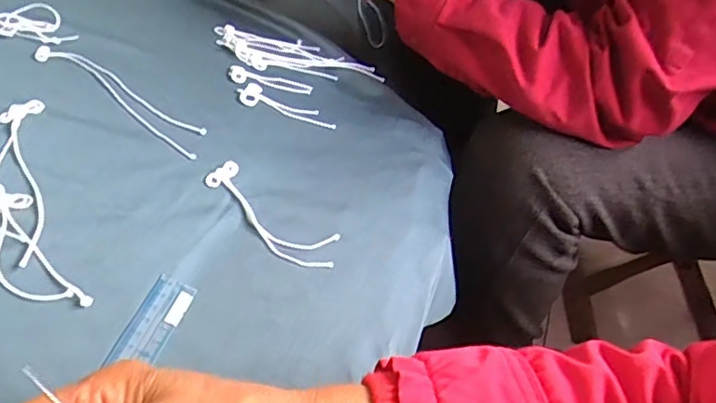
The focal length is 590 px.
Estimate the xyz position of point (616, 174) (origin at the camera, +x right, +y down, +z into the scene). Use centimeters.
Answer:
(24.9, -2.6, 57.1)

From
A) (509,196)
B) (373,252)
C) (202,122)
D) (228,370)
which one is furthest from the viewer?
(509,196)

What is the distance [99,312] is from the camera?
1.241 feet

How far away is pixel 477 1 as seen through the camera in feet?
1.724

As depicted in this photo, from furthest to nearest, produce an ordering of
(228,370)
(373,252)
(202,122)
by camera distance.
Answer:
(202,122) → (373,252) → (228,370)

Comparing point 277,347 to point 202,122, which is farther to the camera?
point 202,122

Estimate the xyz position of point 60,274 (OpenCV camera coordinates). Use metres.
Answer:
(-0.197, 0.048, 0.391)

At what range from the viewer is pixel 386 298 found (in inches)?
16.98

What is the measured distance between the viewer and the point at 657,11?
49.0cm

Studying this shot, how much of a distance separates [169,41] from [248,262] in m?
0.285

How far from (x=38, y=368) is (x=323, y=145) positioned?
10.84 inches

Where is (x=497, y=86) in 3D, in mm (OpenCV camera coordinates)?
(125, -103, 530)

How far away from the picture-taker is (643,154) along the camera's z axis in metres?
0.585

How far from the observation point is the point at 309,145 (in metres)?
0.520

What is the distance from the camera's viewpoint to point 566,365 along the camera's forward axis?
0.303 metres

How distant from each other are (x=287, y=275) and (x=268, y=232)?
40 mm

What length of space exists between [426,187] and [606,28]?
0.193m

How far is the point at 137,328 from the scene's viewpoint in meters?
0.379

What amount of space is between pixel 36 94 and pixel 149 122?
10.5cm

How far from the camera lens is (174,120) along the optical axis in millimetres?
499

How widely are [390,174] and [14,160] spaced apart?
295 millimetres

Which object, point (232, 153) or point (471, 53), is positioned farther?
point (471, 53)

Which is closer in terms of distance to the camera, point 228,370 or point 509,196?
point 228,370
